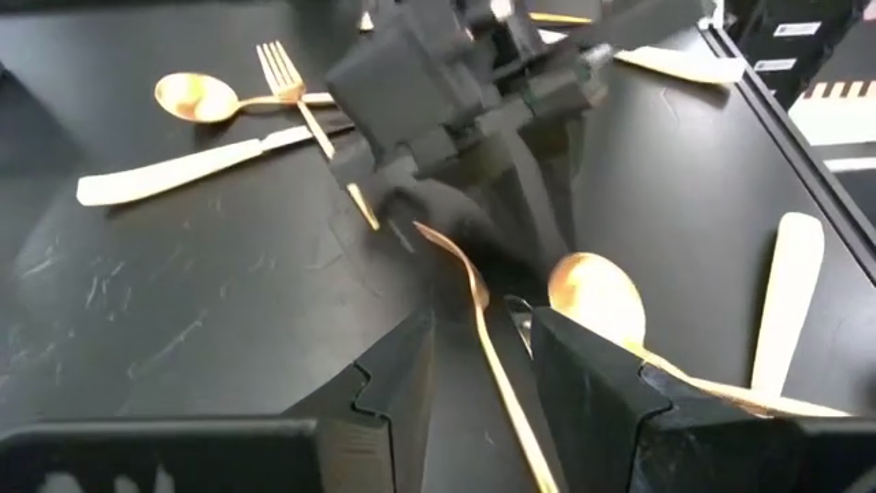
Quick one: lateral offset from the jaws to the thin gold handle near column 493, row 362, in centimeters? right: 1.4 cm
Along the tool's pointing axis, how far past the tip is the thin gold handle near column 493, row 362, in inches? 3.3 in
